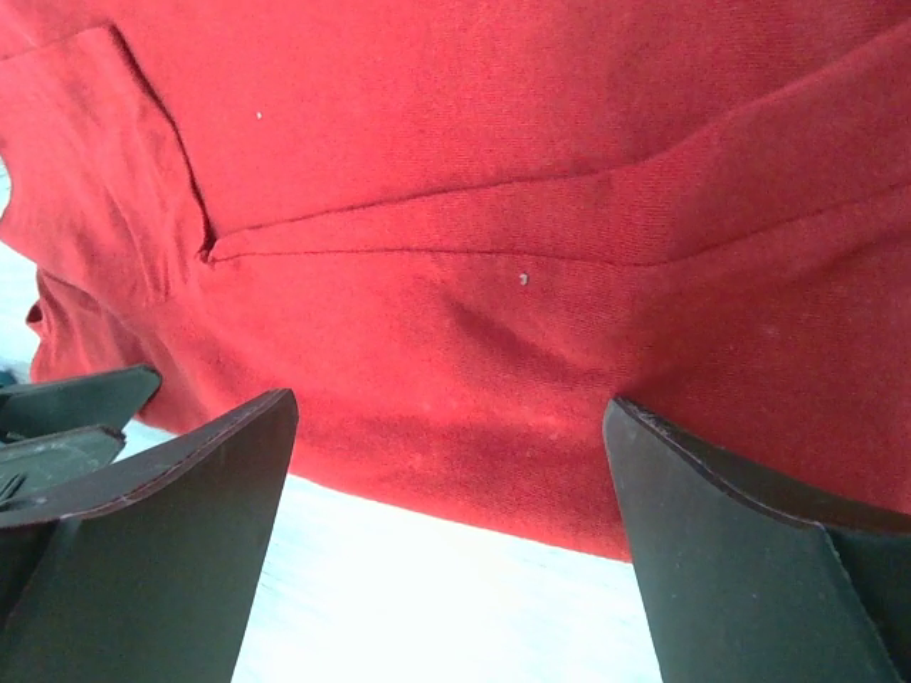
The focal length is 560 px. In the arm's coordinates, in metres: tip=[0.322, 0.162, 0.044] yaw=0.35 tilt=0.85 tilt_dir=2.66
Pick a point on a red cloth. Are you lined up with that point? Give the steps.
Red cloth: pixel (460, 219)
Where the gripper would land if it went straight down: (489, 387)
Gap right in the picture ≈ -0.013 m
Gap up in the picture ≈ 0.047 m
Picture right, in the arm's axes = (cos(yaw), sin(yaw)) = (cos(0.35), sin(0.35)) = (0.939, 0.343)
Picture up, in the arm's axes = (-sin(yaw), cos(yaw)) = (-0.343, 0.939)
Move = gap right × picture right + gap up × picture up = -0.013 × (0.939, 0.343) + 0.047 × (-0.343, 0.939) = (-0.028, 0.040) m
New position = tip + move = (0.322, 0.162) + (-0.028, 0.040) = (0.294, 0.202) m
Distance to move = √((-0.028)² + 0.040²) = 0.049 m
Lined up (within 0.02 m)? 0.049 ≥ 0.02, so no
